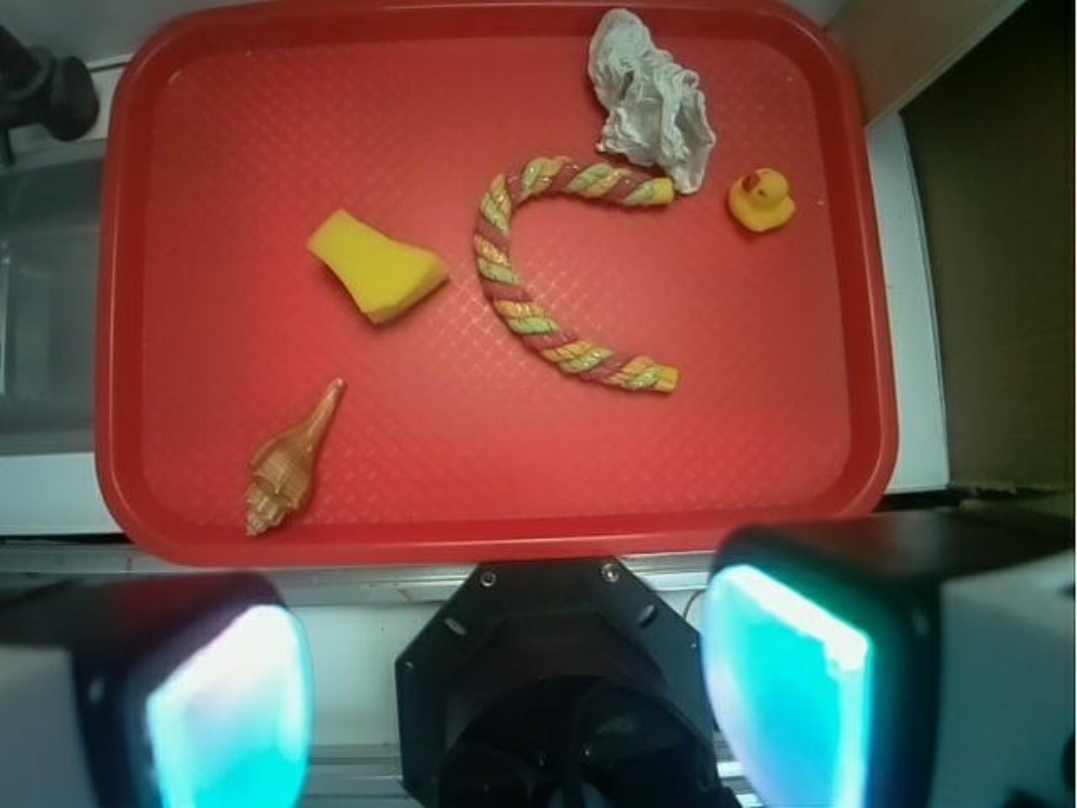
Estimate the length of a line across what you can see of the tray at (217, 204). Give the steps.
Physical size ≈ 41.4 cm
Opposite edges: (100, 282), (880, 282)
Apparent size = 880 - 100 = 780 px
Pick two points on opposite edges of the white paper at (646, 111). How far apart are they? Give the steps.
Physical size ≈ 5.1 cm
Opposite edges: (622, 156), (674, 59)
Apparent size = sqrt((674 - 622)^2 + (156 - 59)^2) = 110 px
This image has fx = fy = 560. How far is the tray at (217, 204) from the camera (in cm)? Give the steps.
Distance = focal length * physical size / apparent size = 560 * 41.4 / 780 = 29.7 cm
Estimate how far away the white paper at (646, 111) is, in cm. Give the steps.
Distance = focal length * physical size / apparent size = 560 * 5.1 / 110 = 26.0 cm
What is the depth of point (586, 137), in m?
0.299
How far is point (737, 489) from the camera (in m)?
0.291
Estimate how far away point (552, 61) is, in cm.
30.2
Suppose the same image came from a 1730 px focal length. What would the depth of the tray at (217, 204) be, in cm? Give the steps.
Distance = focal length * physical size / apparent size = 1730 * 41.4 / 780 = 91.8 cm
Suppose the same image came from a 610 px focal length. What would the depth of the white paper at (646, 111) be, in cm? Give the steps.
Distance = focal length * physical size / apparent size = 610 * 5.1 / 110 = 28.3 cm
